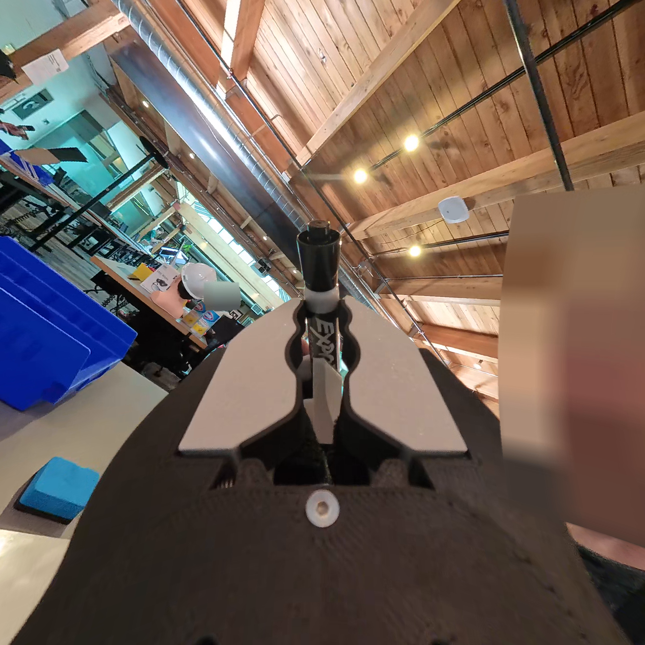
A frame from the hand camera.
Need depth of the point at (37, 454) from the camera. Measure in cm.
From the lens, the point at (37, 454) is about 29.3 centimetres away.
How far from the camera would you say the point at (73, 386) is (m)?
The distance from the camera to the point at (73, 386) is 0.342 metres.
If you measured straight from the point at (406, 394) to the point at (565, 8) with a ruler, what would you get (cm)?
The Euclidean distance from the point at (406, 394) to the point at (565, 8) measures 260.8 centimetres.
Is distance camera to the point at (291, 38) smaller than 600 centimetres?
Yes.
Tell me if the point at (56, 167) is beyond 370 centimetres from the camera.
Yes.
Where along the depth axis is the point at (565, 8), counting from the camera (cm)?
The camera is separated from the point at (565, 8) by 149.2 centimetres.
